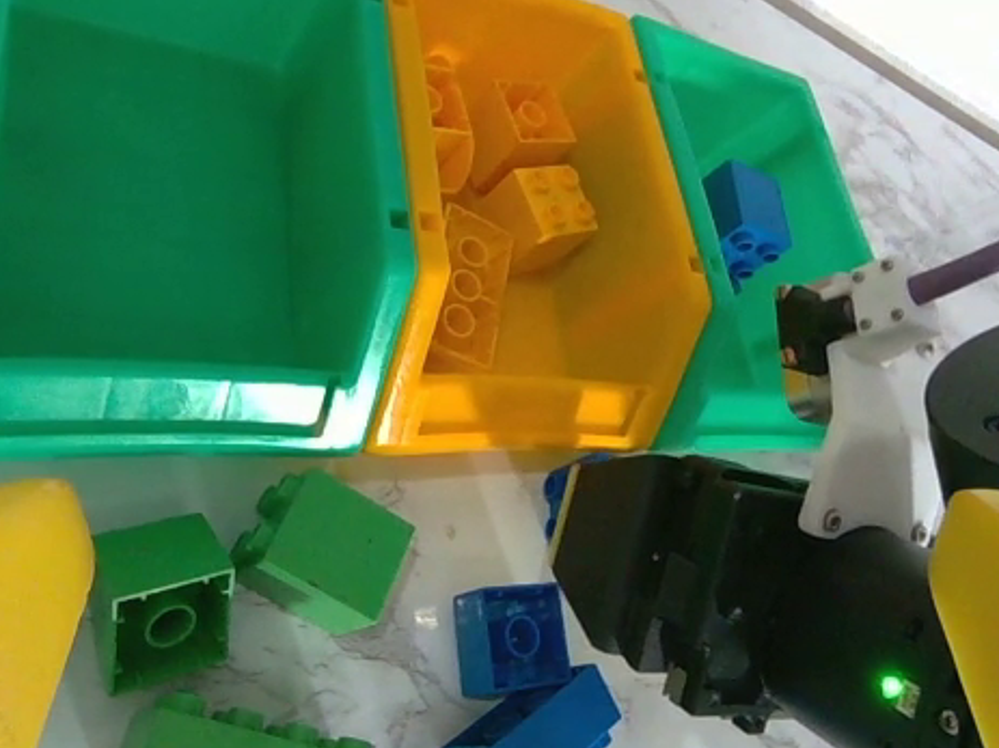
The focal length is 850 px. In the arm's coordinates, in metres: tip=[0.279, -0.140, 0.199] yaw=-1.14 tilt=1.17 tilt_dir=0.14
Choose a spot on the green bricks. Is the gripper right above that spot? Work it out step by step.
Green bricks: pixel (322, 550)
Going straight down, the gripper lands at: (140, 673)
Gap right in the picture: about 0.038 m
Gap up in the picture: about 0.033 m
Picture right, in the arm's axes = (cos(yaw), sin(yaw)) = (cos(-1.14), sin(-1.14)) = (0.418, -0.909)
Picture up, in the arm's axes = (-sin(yaw), cos(yaw)) = (0.909, 0.418)
Move = gap right * picture right + gap up * picture up = 0.038 * (0.418, -0.909) + 0.033 * (0.909, 0.418) = (0.046, -0.021) m
New position = tip + move = (0.279, -0.140) + (0.046, -0.021) = (0.325, -0.161) m
Distance to move = sqrt(0.046^2 + (-0.021)^2) = 0.051 m
Lined up (within 0.02 m)? 0.051 >= 0.02, so no
